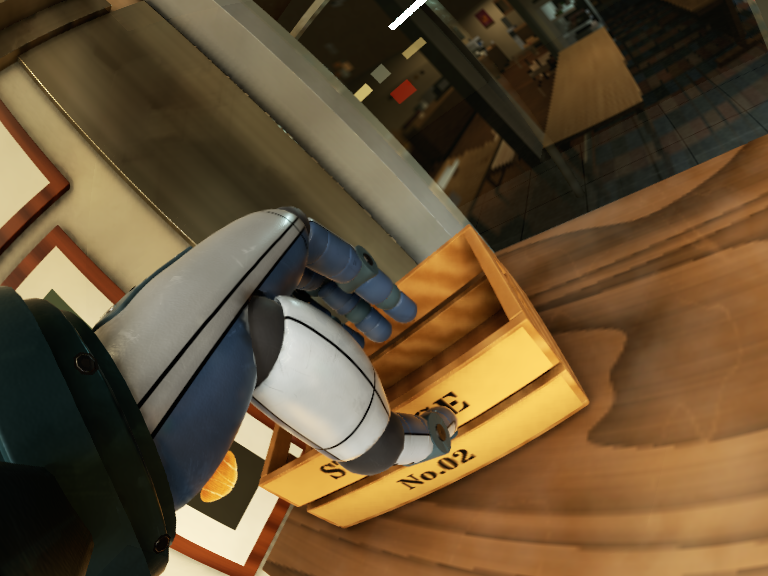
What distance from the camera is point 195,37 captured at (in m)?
0.641

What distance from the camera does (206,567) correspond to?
1.366 ft

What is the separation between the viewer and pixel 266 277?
0.090 meters

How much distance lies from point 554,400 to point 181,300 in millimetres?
183

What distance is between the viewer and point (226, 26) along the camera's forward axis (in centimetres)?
60.5

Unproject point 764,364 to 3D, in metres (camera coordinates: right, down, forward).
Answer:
(0.181, 0.036, 0.113)

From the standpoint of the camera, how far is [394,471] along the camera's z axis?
8.24 inches

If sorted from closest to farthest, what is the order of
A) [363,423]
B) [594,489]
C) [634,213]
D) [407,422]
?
[363,423] → [407,422] → [594,489] → [634,213]

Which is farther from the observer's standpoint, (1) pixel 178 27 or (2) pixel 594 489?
(1) pixel 178 27

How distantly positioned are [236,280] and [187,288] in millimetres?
12

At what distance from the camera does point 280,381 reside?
0.260 ft

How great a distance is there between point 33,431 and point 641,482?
205 mm

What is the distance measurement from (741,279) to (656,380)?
3.18 inches

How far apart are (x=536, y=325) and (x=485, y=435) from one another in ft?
0.221

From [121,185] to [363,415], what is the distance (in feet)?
2.061

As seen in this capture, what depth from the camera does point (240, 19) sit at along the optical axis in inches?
23.53

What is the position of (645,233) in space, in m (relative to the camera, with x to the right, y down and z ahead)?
(0.194, -0.040, 0.233)

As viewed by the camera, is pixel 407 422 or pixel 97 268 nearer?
pixel 407 422

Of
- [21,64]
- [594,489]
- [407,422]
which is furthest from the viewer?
[21,64]

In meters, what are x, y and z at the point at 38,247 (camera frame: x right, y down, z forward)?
(-0.492, -0.058, 0.380)

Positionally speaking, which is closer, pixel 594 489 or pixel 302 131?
pixel 594 489

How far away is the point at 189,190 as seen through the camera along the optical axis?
575 mm

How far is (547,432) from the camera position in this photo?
195 mm
